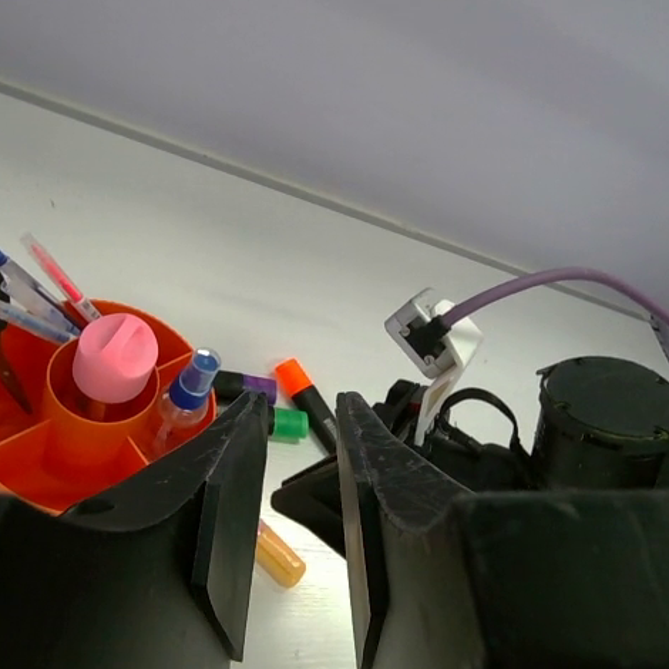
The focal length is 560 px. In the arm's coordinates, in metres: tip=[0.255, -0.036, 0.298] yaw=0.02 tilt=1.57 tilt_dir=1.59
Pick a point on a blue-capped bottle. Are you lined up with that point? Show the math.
Blue-capped bottle: pixel (182, 403)
Where the gripper would land if it went straight down: (116, 626)
Offset right in the picture: about -0.001 m
Offset up in the picture: about 0.104 m
Picture right, in the arm's axes = (cos(yaw), sin(yaw)) = (cos(0.02), sin(0.02)) = (1.000, 0.020)
Picture up, in the arm's axes = (-sin(yaw), cos(yaw)) = (-0.020, 1.000)
Move = offset right * picture right + offset up * picture up = -0.001 * (1.000, 0.020) + 0.104 * (-0.020, 1.000) = (-0.003, 0.104) m
Goal = tip + move = (0.255, -0.036) + (-0.003, 0.104) = (0.252, 0.068) m
Distance to move = sqrt((-0.003)^2 + 0.104^2) = 0.104 m
Lined up (within 0.02 m)? 0.104 >= 0.02, so no
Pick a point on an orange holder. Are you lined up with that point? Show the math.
Orange holder: pixel (53, 456)
Where the gripper would land if it went straight down: (116, 626)
Offset right in the picture: about -0.065 m
Offset up in the picture: about 0.075 m
Picture right, in the arm's axes = (cos(yaw), sin(yaw)) = (cos(0.02), sin(0.02)) = (1.000, 0.020)
Picture up, in the arm's axes = (-sin(yaw), cos(yaw)) = (-0.020, 1.000)
Move = offset right * picture right + offset up * picture up = -0.065 * (1.000, 0.020) + 0.075 * (-0.020, 1.000) = (-0.067, 0.074) m
Goal = tip + move = (0.255, -0.036) + (-0.067, 0.074) = (0.188, 0.038) m
Distance to move = sqrt((-0.067)^2 + 0.074^2) = 0.100 m
Lined up (within 0.02 m)? 0.100 >= 0.02, so no
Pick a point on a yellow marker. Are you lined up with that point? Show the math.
Yellow marker: pixel (275, 555)
Where the gripper would land if it went straight down: (116, 626)
Offset right in the picture: about 0.102 m
Offset up in the picture: about 0.055 m
Picture right, in the arm's axes = (cos(yaw), sin(yaw)) = (cos(0.02), sin(0.02)) = (1.000, 0.020)
Picture up, in the arm's axes = (-sin(yaw), cos(yaw)) = (-0.020, 1.000)
Move = offset right * picture right + offset up * picture up = 0.102 * (1.000, 0.020) + 0.055 * (-0.020, 1.000) = (0.101, 0.057) m
Goal = tip + move = (0.255, -0.036) + (0.101, 0.057) = (0.356, 0.021) m
Distance to move = sqrt(0.101^2 + 0.057^2) = 0.116 m
Lined up (within 0.02 m)? 0.116 >= 0.02, so no
